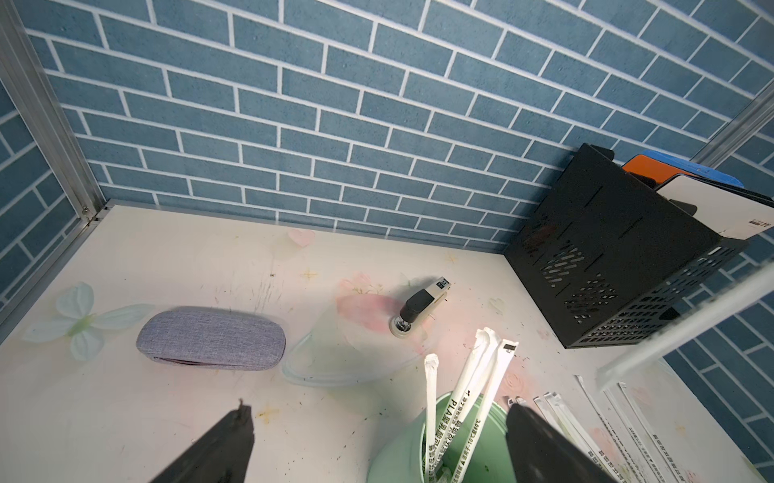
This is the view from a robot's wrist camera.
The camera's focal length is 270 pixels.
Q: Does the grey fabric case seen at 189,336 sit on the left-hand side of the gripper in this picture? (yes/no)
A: Yes.
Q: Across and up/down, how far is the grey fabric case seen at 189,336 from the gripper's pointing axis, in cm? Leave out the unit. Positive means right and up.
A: [-22.2, -13.2]
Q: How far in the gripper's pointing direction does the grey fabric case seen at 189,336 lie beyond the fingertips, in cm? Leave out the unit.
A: 18.5
